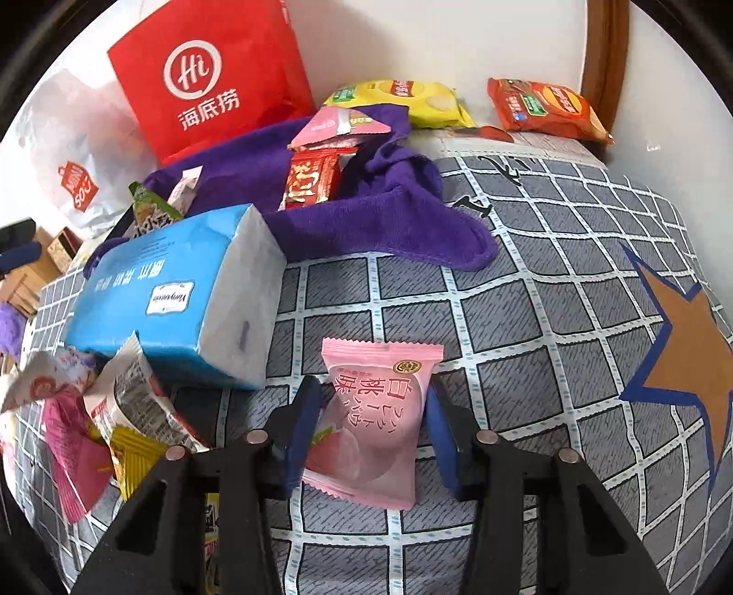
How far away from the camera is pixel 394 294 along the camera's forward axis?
0.154 meters

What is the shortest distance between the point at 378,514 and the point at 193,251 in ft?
0.468

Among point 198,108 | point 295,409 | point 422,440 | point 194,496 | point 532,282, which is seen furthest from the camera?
point 198,108

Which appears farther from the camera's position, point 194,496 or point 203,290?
point 203,290

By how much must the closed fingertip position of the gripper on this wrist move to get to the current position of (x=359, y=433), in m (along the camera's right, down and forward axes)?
(-0.006, 0.011, -0.027)

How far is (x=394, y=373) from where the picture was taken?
0.116 m

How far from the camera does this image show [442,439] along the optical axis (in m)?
0.084

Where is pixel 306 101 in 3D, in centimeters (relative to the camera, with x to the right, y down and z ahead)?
(-8.8, -27.9, 29.2)

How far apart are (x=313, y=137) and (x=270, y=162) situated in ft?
0.331

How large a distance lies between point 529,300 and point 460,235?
5.3cm

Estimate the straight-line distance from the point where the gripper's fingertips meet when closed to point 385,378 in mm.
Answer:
17

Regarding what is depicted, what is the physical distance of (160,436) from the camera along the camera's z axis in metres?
0.092

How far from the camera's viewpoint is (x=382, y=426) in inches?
4.06

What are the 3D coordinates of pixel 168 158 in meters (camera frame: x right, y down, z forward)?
(-0.298, -0.224, 0.285)

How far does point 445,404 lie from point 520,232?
130mm

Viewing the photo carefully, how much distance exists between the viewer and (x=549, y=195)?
0.186 metres

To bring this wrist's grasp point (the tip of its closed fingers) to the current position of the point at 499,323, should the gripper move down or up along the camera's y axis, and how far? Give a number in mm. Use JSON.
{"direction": "up", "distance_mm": 31}

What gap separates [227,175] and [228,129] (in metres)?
0.070

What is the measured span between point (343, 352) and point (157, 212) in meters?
0.230

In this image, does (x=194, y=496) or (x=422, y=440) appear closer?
(x=194, y=496)

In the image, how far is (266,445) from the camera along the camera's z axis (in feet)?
0.233

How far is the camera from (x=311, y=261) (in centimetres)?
17.6

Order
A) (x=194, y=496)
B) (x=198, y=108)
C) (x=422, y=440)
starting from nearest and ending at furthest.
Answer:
(x=194, y=496)
(x=422, y=440)
(x=198, y=108)

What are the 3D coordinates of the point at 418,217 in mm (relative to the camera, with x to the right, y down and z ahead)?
(25, -51, 147)

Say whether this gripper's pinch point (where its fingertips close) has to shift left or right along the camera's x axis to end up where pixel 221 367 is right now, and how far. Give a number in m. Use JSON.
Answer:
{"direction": "left", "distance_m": 0.062}

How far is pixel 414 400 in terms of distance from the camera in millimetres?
109
